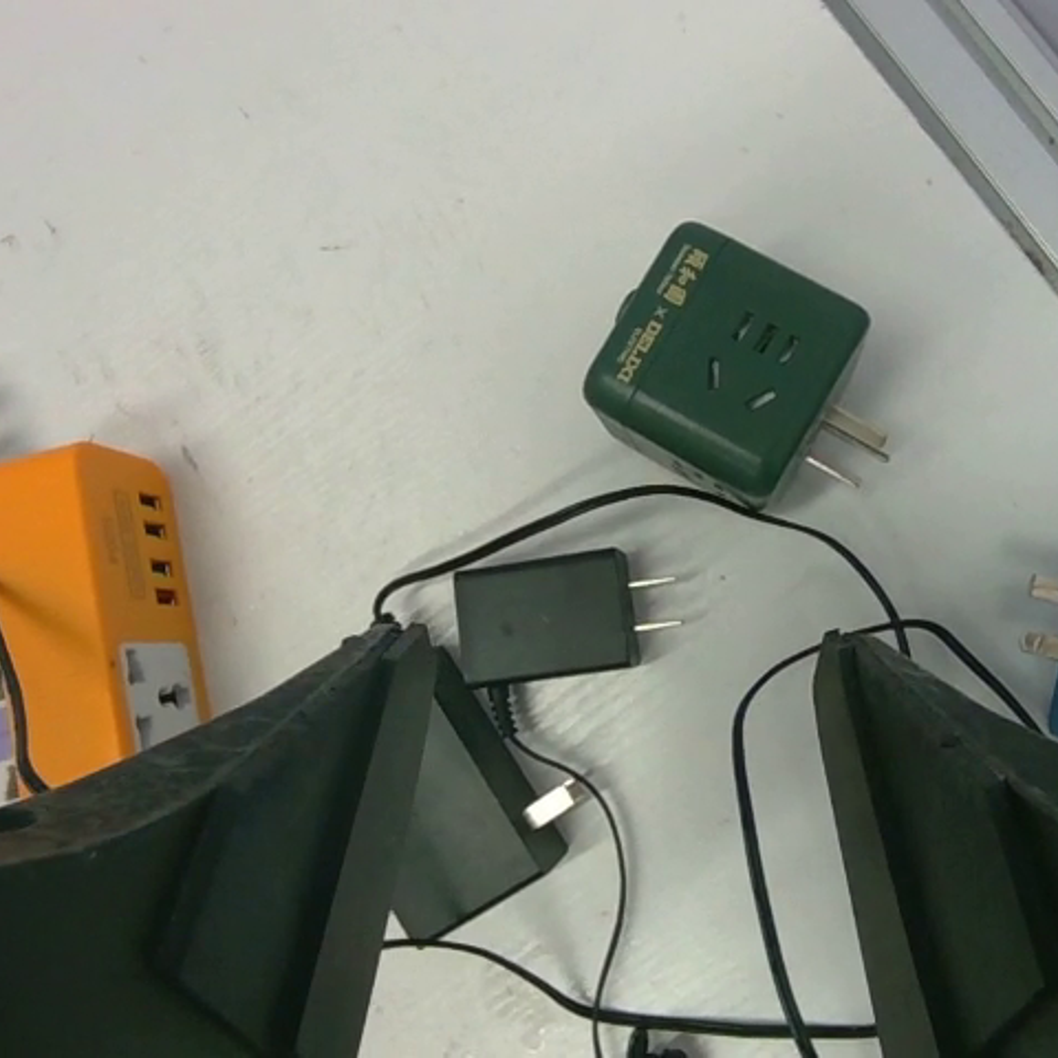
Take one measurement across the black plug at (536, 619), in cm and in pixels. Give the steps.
True size ≈ 5.1 cm
Edge pixels: (458, 632), (632, 605)
Size in pixels = sqrt((632 - 458)^2 + (632 - 605)^2) = 176 px
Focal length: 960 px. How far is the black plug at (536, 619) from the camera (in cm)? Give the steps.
Distance = focal length * true size / size in pixels = 960 * 5.1 / 176 = 27.8 cm
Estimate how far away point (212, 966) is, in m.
0.075
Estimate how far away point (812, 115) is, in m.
0.307
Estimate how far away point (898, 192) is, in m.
0.301
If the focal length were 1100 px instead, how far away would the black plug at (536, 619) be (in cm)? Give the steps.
Distance = focal length * true size / size in pixels = 1100 * 5.1 / 176 = 31.9 cm
